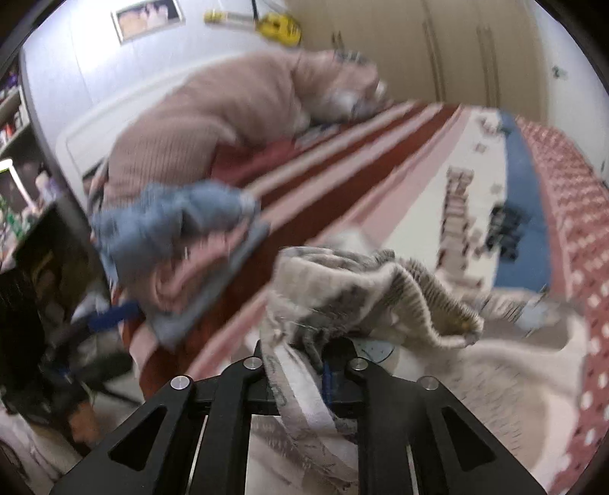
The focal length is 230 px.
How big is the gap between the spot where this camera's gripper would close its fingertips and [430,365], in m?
0.101

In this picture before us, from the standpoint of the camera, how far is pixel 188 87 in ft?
1.657

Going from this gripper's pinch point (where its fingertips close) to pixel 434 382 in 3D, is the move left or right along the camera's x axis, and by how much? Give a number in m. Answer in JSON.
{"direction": "right", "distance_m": 0.048}

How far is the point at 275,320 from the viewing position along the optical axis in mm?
93

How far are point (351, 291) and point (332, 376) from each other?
0.032 meters

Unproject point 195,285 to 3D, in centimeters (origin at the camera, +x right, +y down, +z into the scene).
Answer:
(-12.0, 3.1, 25.0)

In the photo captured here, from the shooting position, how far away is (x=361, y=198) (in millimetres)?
348

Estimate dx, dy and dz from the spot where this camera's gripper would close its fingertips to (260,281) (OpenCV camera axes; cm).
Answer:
(-4.7, -1.0, 14.4)

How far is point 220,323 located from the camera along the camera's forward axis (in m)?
0.244

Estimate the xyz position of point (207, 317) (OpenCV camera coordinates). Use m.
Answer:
(-0.108, 0.068, 0.255)

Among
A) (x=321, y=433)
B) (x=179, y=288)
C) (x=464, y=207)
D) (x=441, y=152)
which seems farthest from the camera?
(x=441, y=152)

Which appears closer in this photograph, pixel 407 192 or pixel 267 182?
pixel 407 192

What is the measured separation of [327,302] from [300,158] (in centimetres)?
57.9

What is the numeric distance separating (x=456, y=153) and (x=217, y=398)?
0.580 meters

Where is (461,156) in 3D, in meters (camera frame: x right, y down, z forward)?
(0.353, -0.223, 0.384)

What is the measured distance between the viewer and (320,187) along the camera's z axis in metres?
0.414

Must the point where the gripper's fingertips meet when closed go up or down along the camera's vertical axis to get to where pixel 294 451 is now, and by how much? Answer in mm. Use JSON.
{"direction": "down", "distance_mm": 91}

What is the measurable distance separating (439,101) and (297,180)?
1.717m

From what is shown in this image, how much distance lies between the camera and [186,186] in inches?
22.88

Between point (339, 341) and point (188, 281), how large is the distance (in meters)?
0.199

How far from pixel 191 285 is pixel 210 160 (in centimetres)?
48.0

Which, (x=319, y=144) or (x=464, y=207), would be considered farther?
(x=319, y=144)

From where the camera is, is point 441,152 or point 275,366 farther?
point 441,152

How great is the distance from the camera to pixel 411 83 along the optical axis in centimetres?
130.8

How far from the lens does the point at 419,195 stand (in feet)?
1.053

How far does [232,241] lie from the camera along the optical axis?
0.921ft

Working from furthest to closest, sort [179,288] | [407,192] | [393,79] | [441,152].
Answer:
1. [393,79]
2. [441,152]
3. [407,192]
4. [179,288]
